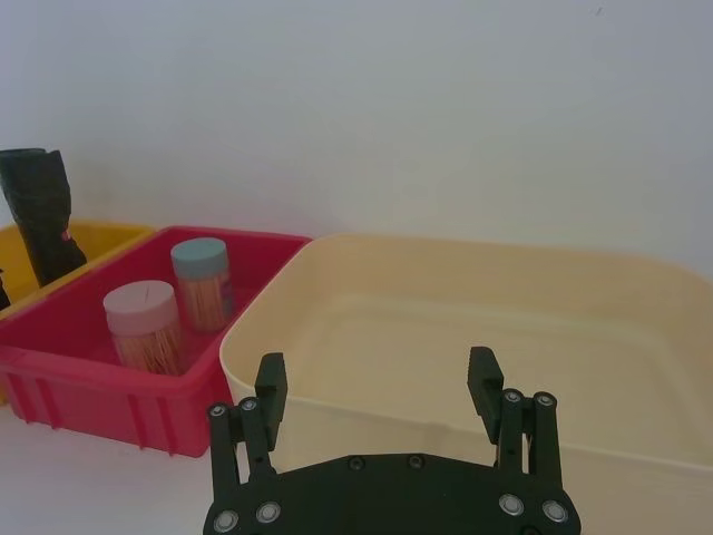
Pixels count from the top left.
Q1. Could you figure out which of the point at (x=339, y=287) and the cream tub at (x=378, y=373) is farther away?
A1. The more distant is the point at (x=339, y=287).

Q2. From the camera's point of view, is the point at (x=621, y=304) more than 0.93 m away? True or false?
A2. False.

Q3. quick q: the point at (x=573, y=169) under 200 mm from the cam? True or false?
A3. False.

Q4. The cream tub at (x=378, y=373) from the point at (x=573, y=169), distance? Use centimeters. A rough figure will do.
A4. Roughly 26 cm in a straight line.

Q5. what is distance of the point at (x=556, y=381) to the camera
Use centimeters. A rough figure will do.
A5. Estimated at 37 cm.

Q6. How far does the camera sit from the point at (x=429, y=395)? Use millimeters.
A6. Roughly 354 mm from the viewpoint.

